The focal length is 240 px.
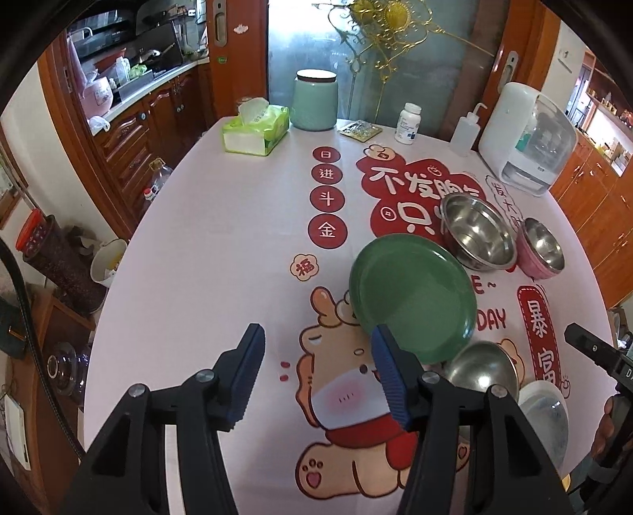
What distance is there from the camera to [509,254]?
0.291 m

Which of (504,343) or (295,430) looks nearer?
(295,430)

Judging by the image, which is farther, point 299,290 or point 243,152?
point 243,152

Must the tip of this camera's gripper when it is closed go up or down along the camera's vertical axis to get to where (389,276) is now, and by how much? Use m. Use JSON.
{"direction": "up", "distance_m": 0.025}

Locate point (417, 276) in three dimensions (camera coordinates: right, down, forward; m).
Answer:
(0.134, 0.010, 0.298)

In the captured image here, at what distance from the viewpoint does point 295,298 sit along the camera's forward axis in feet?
0.918

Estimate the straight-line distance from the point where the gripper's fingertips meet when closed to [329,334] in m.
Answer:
0.135

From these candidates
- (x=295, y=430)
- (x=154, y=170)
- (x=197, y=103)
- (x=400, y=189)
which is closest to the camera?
(x=295, y=430)

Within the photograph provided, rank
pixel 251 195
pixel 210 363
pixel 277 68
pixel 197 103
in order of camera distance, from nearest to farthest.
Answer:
pixel 210 363, pixel 251 195, pixel 277 68, pixel 197 103

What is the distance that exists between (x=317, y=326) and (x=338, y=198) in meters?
0.212

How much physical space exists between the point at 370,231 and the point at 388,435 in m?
0.267

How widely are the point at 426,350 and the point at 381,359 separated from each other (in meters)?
0.187

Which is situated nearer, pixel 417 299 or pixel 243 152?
pixel 417 299

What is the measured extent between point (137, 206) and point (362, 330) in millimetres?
1387

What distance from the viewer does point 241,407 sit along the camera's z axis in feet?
0.248

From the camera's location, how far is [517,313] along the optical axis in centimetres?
28.4

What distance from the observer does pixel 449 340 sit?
25.3 cm

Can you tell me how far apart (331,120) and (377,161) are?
162 millimetres

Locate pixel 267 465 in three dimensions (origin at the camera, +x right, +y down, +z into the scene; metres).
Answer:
(-0.047, 0.194, 0.179)

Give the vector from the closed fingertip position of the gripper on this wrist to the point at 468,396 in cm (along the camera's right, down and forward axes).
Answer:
(5.5, 1.1, -6.5)

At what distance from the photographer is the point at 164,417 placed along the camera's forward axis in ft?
0.202

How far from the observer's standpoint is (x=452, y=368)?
0.189 metres

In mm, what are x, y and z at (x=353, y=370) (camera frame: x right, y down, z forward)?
(41, 108, 239)

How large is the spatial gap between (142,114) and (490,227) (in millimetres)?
1610

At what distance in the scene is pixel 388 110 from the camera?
55.1 cm

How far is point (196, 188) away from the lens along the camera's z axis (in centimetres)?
37.2

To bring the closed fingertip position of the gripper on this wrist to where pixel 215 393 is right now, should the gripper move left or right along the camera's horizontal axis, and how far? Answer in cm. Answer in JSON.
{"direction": "left", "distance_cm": 3.4}
